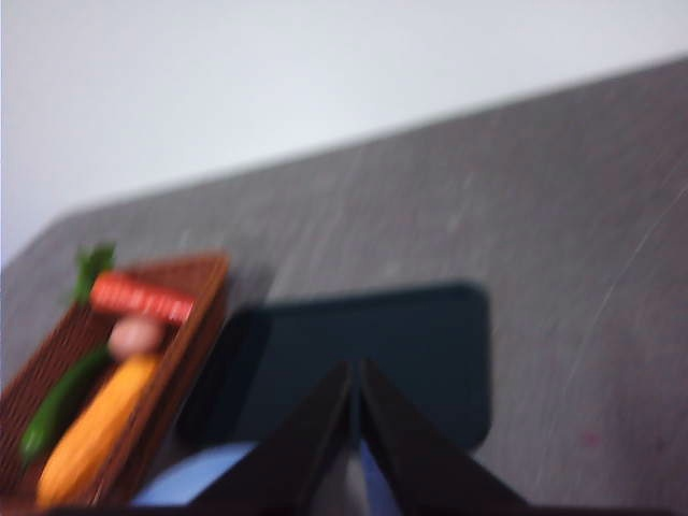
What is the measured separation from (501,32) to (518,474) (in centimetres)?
56.5

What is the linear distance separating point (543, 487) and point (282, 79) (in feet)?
2.167

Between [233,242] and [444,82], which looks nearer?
[233,242]

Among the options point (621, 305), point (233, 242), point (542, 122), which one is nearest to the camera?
point (621, 305)

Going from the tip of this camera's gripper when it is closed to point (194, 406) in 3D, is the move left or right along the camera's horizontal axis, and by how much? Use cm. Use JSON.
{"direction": "left", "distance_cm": 14.4}

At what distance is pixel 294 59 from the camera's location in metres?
0.731

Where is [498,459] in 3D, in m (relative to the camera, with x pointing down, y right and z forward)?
(0.131, 0.094, 0.314)

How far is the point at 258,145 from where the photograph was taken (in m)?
0.842

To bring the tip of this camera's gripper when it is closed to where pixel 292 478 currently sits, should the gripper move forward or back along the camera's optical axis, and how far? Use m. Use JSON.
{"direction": "back", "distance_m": 0.053}

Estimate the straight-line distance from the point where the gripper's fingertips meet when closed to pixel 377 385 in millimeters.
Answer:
20

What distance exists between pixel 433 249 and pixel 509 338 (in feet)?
0.460

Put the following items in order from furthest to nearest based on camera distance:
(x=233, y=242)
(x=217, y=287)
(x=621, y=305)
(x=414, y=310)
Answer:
1. (x=233, y=242)
2. (x=217, y=287)
3. (x=414, y=310)
4. (x=621, y=305)

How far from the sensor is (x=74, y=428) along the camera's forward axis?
393 mm

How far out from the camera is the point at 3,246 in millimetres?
1149

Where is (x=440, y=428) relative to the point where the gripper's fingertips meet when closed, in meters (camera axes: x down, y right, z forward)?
(0.091, 0.060, 0.218)

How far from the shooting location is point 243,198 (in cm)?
76.4

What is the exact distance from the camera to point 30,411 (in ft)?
1.484

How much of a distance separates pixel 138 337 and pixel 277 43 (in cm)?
47.2

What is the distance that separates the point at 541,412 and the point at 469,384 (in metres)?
0.052

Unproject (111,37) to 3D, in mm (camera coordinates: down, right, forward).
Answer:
(-343, -377, 761)

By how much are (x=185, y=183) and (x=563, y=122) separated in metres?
0.651

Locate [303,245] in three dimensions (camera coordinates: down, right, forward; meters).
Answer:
(-0.013, -0.060, 0.591)

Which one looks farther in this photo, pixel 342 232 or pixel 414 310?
pixel 342 232

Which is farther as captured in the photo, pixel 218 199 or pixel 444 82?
pixel 218 199

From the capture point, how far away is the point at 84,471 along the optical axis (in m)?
0.370

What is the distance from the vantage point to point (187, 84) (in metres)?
0.792

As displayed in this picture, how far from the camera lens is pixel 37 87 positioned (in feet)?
2.770
